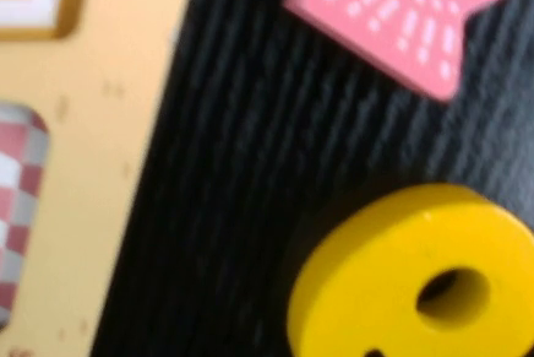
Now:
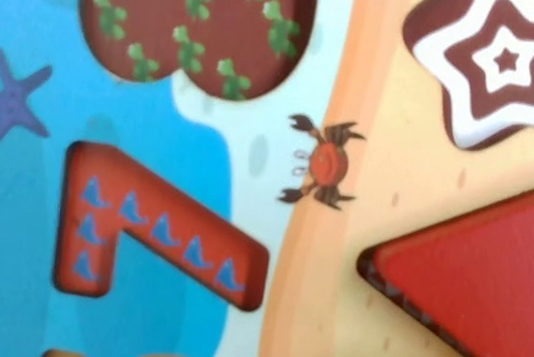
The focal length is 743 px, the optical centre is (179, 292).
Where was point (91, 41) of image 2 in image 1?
out of view
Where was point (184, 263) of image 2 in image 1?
out of view
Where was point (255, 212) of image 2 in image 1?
out of view
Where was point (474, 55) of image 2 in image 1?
out of view
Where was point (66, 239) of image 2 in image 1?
out of view
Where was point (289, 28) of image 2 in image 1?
out of view
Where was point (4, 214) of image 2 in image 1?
out of view
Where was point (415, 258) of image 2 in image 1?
out of view
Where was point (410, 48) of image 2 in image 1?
out of view
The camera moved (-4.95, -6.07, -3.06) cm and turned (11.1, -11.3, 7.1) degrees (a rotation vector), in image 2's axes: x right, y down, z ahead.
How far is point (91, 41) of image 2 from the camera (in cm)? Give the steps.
Same point in image 1: out of view, so can't triangulate
Estimated depth ≈ 12.5 cm
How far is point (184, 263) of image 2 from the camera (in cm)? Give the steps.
Same point in image 1: out of view, so can't triangulate
Estimated depth ≈ 12.8 cm
